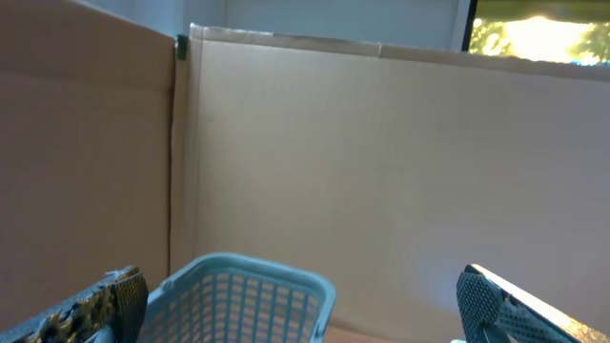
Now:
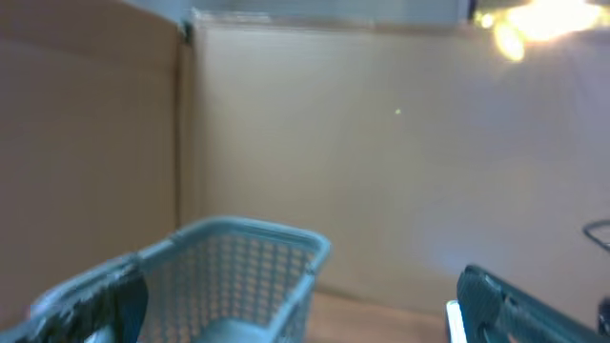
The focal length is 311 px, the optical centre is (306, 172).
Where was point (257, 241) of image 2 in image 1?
[256, 280]
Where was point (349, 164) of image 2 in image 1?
[352, 193]
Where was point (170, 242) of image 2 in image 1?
[161, 291]
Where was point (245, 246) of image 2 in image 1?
[242, 285]
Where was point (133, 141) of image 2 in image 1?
[122, 168]
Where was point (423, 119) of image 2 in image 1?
[433, 151]
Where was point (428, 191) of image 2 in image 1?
[434, 225]
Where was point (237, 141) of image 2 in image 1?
[234, 164]
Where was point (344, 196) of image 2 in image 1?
[346, 226]
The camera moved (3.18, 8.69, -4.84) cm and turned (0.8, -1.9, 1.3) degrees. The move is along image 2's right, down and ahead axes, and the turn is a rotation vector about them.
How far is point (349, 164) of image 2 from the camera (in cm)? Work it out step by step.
In image 1: (352, 193)
Lens distortion: small
With the camera's turn undone = (352, 193) rotated by (-0.8, 1.9, -1.3) degrees = (363, 196)
Parallax in y = 196 − 164 = 32 px
Pixels from centre = 196 − 172 = 24 px
Depth = (focal length × move down − pixels from centre × move ahead) ÷ parallax = (311 × 8.69 − 24 × (-4.84)) ÷ 32 = (2702.59 − (-116.16)) ÷ 32 = 2818.75 ÷ 32 = 88.1 cm
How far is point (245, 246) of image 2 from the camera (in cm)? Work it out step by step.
In image 1: (242, 285)
Lens distortion: small
With the camera's turn undone = (242, 285) rotated by (-0.8, 1.9, -1.3) degrees = (255, 291)
Parallax in y = 291 − 246 = 45 px
Pixels from centre = 291 − 172 = 119 px
Depth = (focal length × move down − pixels from centre × move ahead) ÷ parallax = (311 × 8.69 − 119 × (-4.84)) ÷ 45 = (2702.59 − (-575.96)) ÷ 45 = 3278.55 ÷ 45 = 72.9 cm
